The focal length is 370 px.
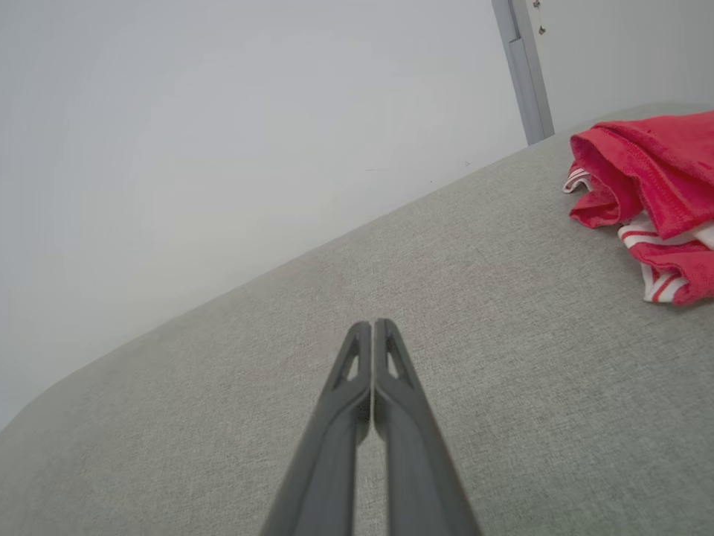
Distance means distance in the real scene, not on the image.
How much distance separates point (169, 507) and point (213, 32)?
1.843ft

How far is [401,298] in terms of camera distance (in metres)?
0.291

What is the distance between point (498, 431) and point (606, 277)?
0.382ft

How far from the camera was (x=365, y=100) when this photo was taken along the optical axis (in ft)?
1.867

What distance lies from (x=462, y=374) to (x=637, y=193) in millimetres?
155

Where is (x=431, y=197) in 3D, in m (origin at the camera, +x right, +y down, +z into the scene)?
(0.087, -0.083, 0.433)

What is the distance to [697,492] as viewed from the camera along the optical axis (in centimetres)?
13.1

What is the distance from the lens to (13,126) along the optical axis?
1.786 ft

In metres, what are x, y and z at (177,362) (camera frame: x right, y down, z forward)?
(-0.187, 0.098, 0.384)

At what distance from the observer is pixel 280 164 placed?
61.2cm

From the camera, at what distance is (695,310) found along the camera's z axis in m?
0.177

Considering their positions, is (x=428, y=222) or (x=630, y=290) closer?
(x=630, y=290)

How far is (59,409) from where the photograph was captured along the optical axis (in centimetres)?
46.5

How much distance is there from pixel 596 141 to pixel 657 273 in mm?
91

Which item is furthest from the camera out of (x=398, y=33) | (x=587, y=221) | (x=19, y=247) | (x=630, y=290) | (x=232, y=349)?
(x=19, y=247)

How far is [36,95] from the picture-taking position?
52.5 cm

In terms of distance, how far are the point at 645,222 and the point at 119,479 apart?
41.6 cm

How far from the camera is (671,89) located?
2.045 ft

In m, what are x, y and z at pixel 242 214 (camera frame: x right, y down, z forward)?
(-0.201, -0.093, 0.650)

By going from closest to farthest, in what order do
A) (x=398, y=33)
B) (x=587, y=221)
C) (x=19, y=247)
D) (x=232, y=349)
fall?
1. (x=587, y=221)
2. (x=232, y=349)
3. (x=398, y=33)
4. (x=19, y=247)

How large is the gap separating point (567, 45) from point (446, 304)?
58.5 cm

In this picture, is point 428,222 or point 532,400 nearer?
point 532,400

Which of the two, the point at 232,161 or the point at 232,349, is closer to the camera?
the point at 232,349
